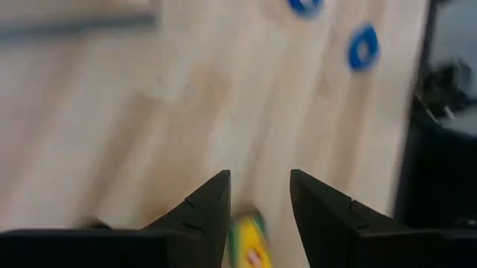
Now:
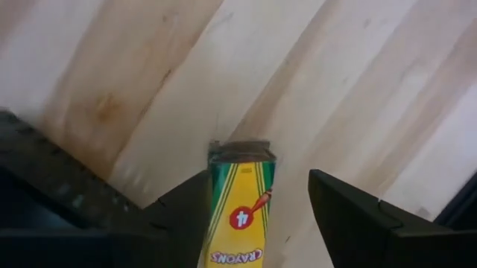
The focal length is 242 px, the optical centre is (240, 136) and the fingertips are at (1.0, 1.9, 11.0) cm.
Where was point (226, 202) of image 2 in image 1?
[242, 245]
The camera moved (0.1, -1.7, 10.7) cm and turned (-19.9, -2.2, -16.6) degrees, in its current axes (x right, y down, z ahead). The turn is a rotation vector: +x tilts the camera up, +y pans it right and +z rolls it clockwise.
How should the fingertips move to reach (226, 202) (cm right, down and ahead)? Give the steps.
Match in image 1: (242, 245)
Lens distortion: small
Without the rotation = (242, 245) rotated by (19.9, 2.2, 16.6) degrees = (234, 153)
Parallax in y = 153 - 202 = -49 px
Pixels from centre = 153 - 136 = 17 px
Depth = (focal length * move down - pixels from centre * move ahead) / parallax = (242 * (-1.7) - 17 * 10.7) / (-49) = (-411.4 - 181.9) / (-49) = -593.3 / (-49) = 12.1 cm
Right of the camera = (x - centre x) * depth / focal length = (226 - 240) * 12.1 / 242 = -0.7 cm
Down from the camera = (y - centre y) * depth / focal length = (202 - 136) * 12.1 / 242 = 3.3 cm
Offset = (right, down, depth) - fingertips = (-0.7, 3.3, 12.1) - (1.0, 1.9, 11.0) = (-1.7, 1.4, 1.1) cm
Would the fingertips close on that exact spot? maybe
